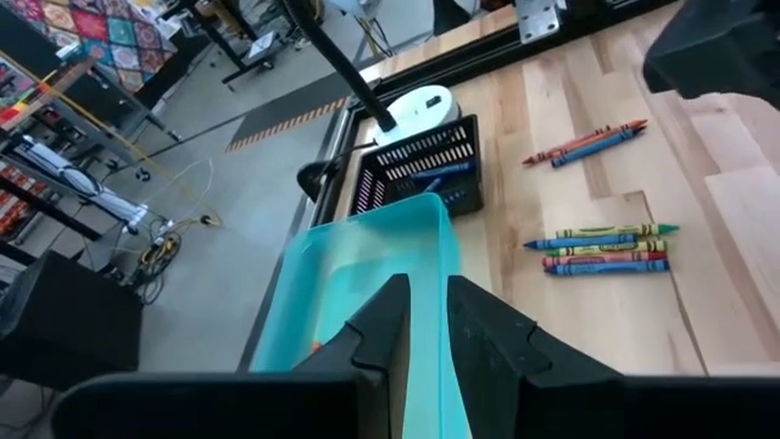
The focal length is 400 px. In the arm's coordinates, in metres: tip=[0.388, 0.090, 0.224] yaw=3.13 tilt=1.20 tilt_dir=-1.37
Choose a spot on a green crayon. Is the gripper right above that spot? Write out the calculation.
Green crayon: pixel (646, 229)
Spot straight below the gripper: below the image
Error right in the image ≈ 0.106 m
Error up in the image ≈ 0.159 m
Image right, in the arm's axes = (cos(yaw), sin(yaw)) = (cos(3.13), sin(3.13)) = (-1.000, 0.012)
Image up, in the arm's axes = (-sin(yaw), cos(yaw)) = (-0.012, -1.000)
Move = error right * image right + error up * image up = 0.106 * (-1.000, 0.012) + 0.159 * (-0.012, -1.000) = (-0.108, -0.158) m
Target = tip + move = (0.388, 0.090) + (-0.108, -0.158) = (0.280, -0.068) m
Distance to move = sqrt((-0.108)^2 + (-0.158)^2) = 0.191 m
Lined up (within 0.02 m)? 0.191 >= 0.02, so no
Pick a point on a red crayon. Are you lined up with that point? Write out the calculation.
Red crayon: pixel (622, 256)
Spot straight below the gripper: below the image
Error right in the image ≈ 0.080 m
Error up in the image ≈ 0.142 m
Image right, in the arm's axes = (cos(yaw), sin(yaw)) = (cos(3.13), sin(3.13)) = (-1.000, 0.012)
Image up, in the arm's axes = (-sin(yaw), cos(yaw)) = (-0.012, -1.000)
Move = error right * image right + error up * image up = 0.080 * (-1.000, 0.012) + 0.142 * (-0.012, -1.000) = (-0.082, -0.141) m
Target = tip + move = (0.388, 0.090) + (-0.082, -0.141) = (0.306, -0.051) m
Distance to move = sqrt((-0.082)^2 + (-0.141)^2) = 0.163 m
Lined up (within 0.02 m)? 0.163 >= 0.02, so no
